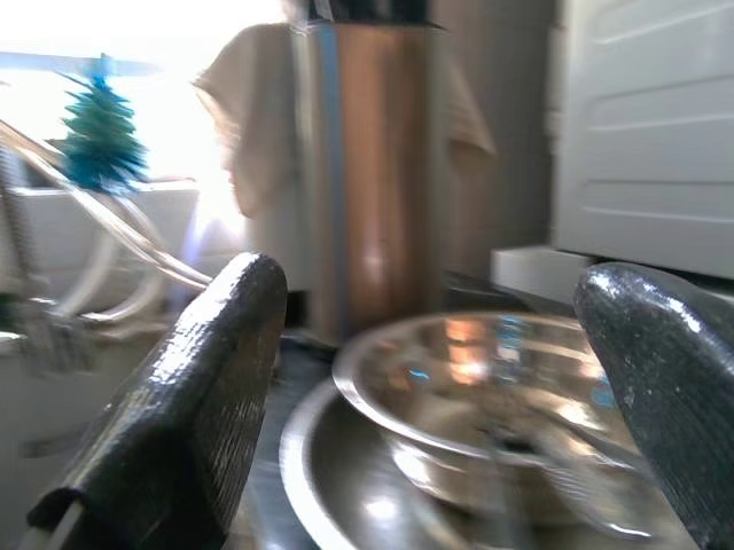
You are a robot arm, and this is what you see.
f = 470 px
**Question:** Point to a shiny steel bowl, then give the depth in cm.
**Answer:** (505, 401), 23 cm

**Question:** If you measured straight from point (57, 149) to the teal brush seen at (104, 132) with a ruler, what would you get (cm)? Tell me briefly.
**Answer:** About 6 cm, straight-line.

